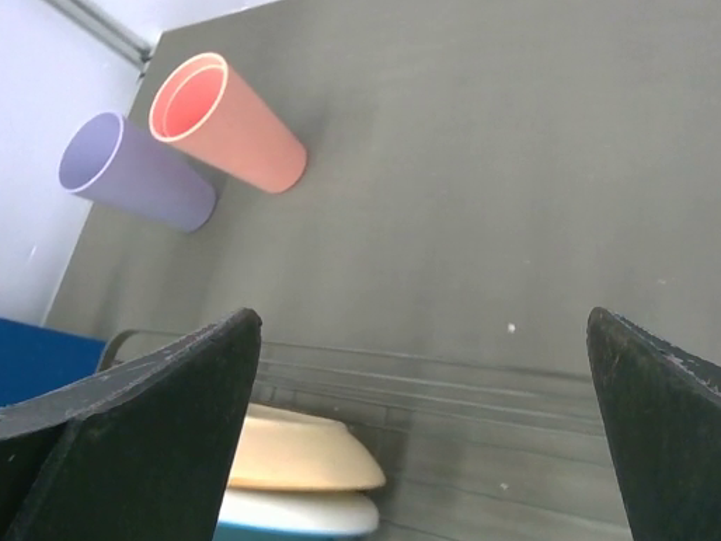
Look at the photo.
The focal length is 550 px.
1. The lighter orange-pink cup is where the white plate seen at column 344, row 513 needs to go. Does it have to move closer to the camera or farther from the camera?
Farther.
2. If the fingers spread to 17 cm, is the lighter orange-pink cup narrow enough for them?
Yes.
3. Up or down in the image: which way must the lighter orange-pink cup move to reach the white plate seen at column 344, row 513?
Down.
